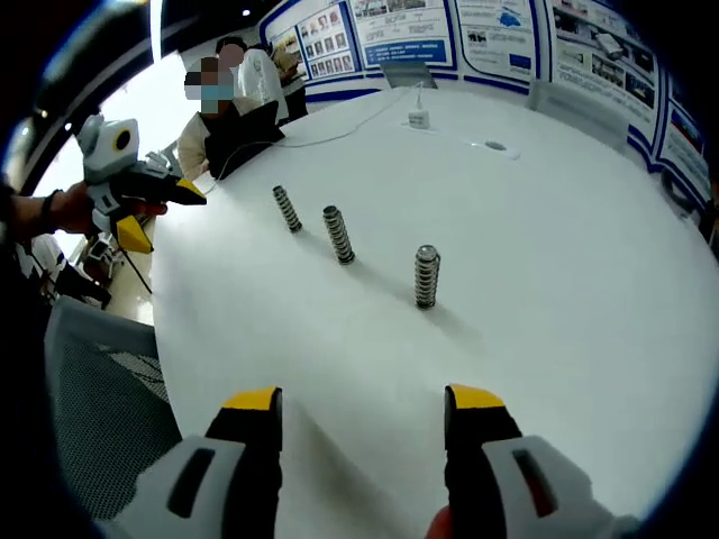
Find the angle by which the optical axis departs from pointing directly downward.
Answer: Approx. 41°.
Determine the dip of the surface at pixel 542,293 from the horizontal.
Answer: Approx. 0°.
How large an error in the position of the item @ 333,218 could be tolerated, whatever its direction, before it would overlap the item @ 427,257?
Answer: Approx. 0.069 meters.
